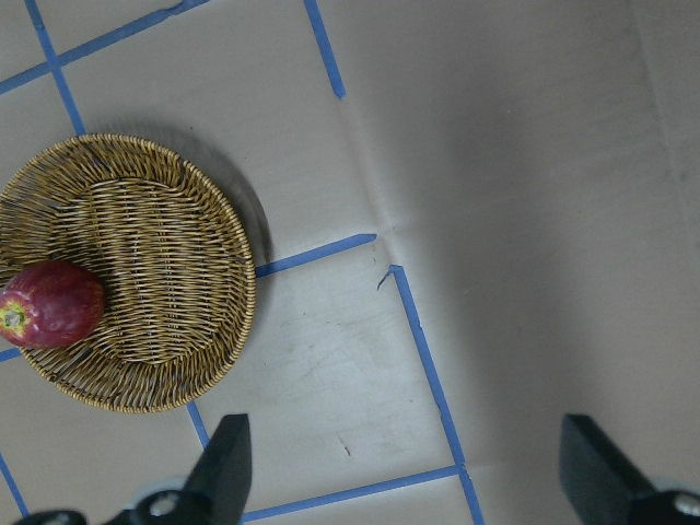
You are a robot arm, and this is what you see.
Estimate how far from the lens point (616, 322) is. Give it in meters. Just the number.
0.445

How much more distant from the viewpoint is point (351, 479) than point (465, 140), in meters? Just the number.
0.077

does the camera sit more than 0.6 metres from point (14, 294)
Nope.

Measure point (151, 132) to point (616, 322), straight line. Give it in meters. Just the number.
0.443

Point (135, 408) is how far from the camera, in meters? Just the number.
0.474

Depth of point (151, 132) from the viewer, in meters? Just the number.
0.456

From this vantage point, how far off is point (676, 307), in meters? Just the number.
0.437

